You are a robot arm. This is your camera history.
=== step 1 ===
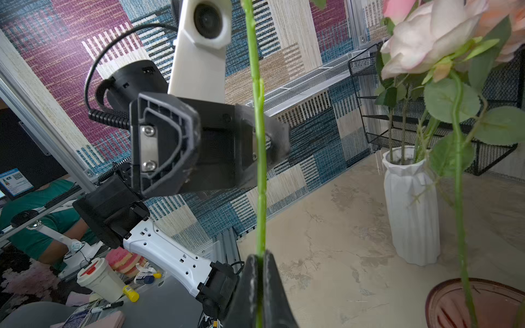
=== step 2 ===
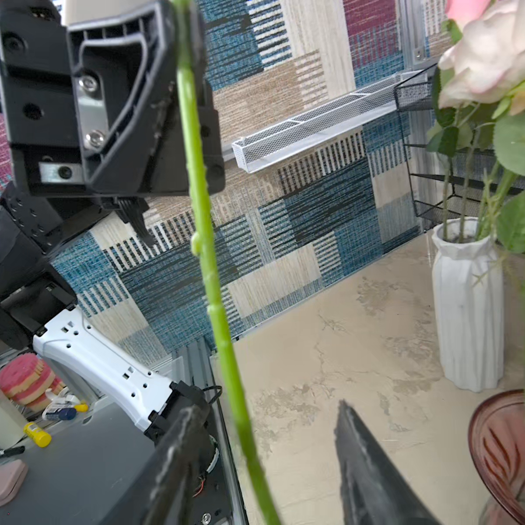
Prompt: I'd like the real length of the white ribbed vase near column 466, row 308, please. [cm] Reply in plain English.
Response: It comes to about 24.5 cm.

